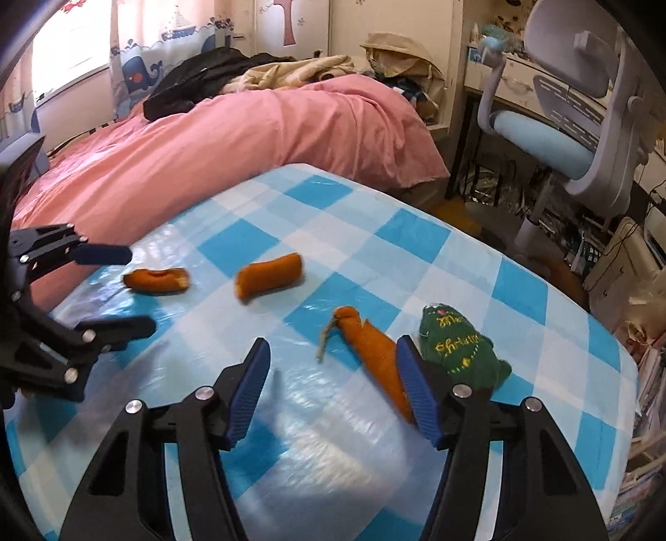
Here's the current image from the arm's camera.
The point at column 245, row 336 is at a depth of 15.2 centimetres.
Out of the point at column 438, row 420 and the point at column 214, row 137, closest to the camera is the point at column 438, row 420.
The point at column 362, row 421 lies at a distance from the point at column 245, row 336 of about 8.7 centimetres.
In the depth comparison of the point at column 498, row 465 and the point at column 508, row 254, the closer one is the point at column 498, row 465.
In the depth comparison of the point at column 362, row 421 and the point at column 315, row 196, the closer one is the point at column 362, row 421.
